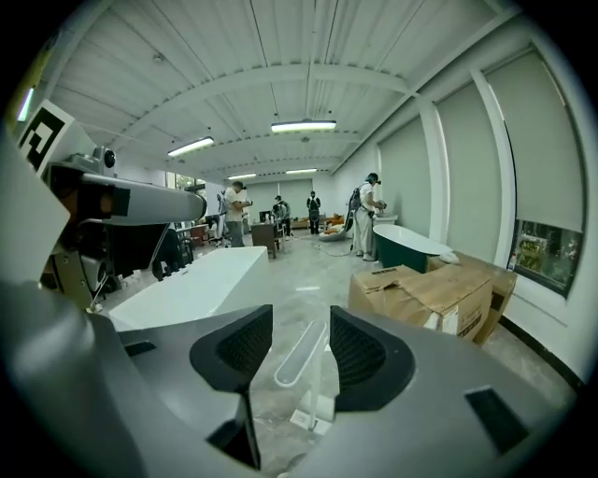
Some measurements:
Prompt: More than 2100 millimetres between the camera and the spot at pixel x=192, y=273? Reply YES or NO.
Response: NO.

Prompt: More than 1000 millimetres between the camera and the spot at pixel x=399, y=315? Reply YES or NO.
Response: NO.

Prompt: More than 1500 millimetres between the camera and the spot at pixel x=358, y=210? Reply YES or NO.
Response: YES.

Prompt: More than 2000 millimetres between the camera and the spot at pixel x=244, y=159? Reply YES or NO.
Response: YES.

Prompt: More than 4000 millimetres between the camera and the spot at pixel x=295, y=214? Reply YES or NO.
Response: YES.

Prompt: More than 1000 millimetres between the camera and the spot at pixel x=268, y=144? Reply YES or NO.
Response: YES.

